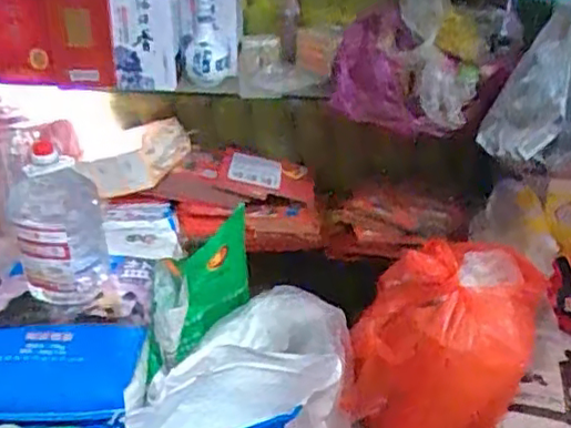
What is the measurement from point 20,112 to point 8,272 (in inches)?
19.39

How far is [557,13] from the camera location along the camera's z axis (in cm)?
134.1

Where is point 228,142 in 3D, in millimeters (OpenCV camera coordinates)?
(-149, -189, 1872)

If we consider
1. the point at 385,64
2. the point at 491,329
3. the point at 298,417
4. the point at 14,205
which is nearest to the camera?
the point at 298,417

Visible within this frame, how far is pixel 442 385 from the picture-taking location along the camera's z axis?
1.28 metres

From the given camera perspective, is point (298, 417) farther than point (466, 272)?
No

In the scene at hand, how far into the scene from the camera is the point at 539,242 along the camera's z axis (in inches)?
60.02

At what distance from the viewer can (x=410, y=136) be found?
1.50 metres

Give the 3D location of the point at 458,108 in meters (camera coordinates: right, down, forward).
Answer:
(0.370, -0.227, 1.499)

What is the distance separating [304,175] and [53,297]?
0.67m

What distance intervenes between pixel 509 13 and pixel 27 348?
3.869 ft

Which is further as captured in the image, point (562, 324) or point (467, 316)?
point (562, 324)

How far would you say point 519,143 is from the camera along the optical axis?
57.11 inches

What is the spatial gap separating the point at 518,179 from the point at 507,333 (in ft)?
1.30

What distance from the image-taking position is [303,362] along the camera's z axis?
117.3cm

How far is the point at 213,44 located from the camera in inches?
64.49

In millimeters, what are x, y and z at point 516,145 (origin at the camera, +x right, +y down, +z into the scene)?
(481, -142, 1456)

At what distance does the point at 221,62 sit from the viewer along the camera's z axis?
5.321ft

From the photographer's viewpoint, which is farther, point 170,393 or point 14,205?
point 14,205

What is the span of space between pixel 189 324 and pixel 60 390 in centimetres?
26.4

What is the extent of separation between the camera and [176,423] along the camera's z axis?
1176mm

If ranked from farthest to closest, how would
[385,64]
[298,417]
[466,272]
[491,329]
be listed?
[385,64], [466,272], [491,329], [298,417]

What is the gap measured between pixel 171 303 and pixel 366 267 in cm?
59.2
